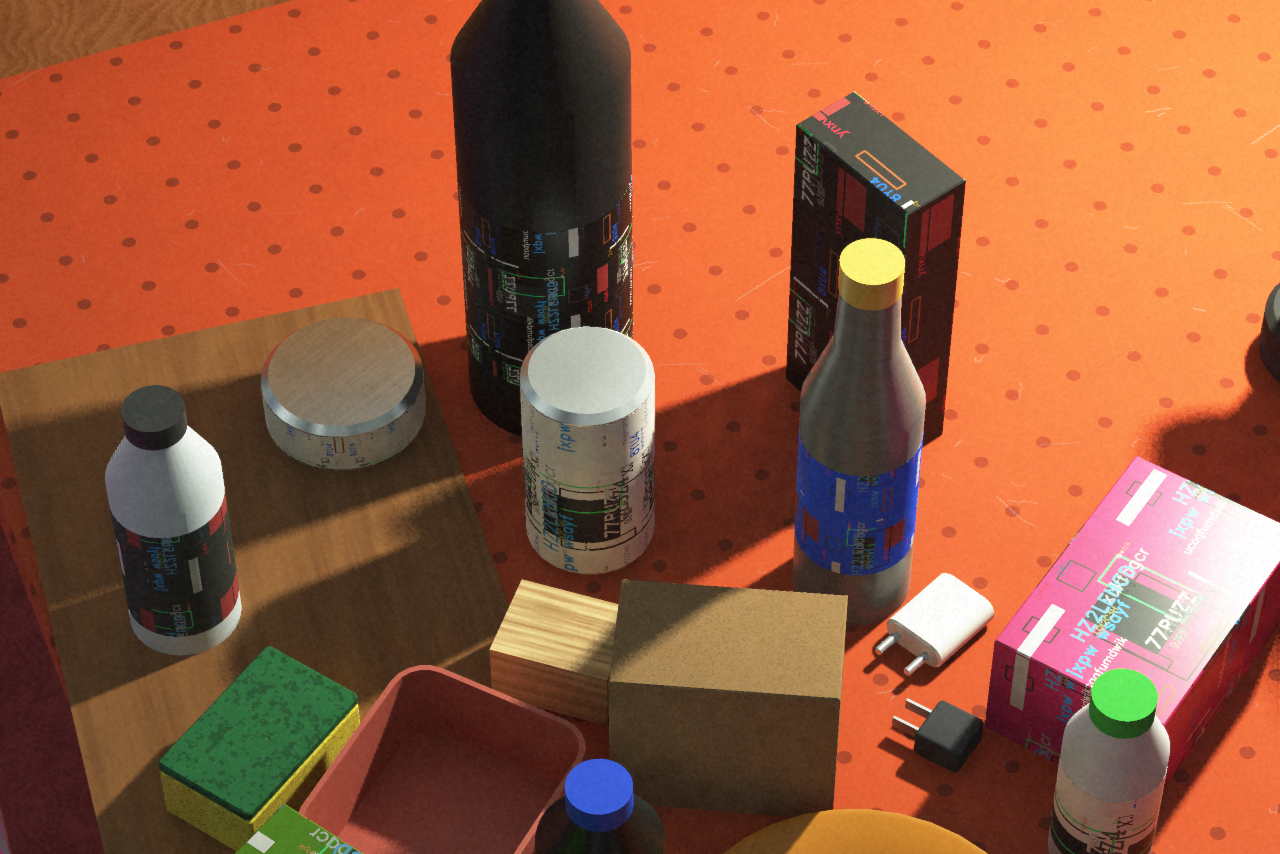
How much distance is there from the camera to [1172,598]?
1662mm

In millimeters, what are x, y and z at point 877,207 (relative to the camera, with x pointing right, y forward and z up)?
(116, 1688, 107)

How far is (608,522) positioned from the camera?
1.729m

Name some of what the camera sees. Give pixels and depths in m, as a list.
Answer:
- bottle (860, 445): 1.637 m
- sponge (257, 748): 1.638 m

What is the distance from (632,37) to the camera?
6.674 feet

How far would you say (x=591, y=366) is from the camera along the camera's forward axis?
169.2cm

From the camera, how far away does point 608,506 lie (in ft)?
5.641

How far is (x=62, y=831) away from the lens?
2.538m

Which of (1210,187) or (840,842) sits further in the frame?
(1210,187)

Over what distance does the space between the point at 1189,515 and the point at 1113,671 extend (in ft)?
0.508

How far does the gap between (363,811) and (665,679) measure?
171mm

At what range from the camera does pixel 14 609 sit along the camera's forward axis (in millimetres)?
2345

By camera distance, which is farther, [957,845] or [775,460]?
[775,460]

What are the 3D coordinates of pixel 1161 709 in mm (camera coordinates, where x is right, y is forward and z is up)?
(244, 1617, -132)

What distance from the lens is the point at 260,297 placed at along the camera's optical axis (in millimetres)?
1894

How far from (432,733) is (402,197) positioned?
381 millimetres

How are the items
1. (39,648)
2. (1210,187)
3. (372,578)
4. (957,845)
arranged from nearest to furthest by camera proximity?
(957,845) < (372,578) < (1210,187) < (39,648)

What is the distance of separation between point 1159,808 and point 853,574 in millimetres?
198
